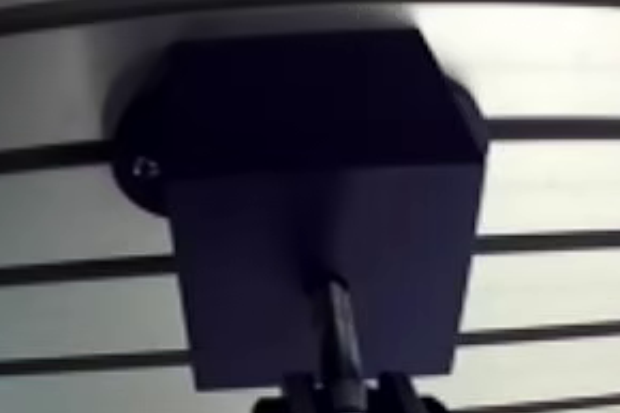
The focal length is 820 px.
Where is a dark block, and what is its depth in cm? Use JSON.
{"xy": [302, 135], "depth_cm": 19.0}
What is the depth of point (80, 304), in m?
0.31
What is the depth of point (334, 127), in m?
0.19
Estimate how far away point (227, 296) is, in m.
0.21
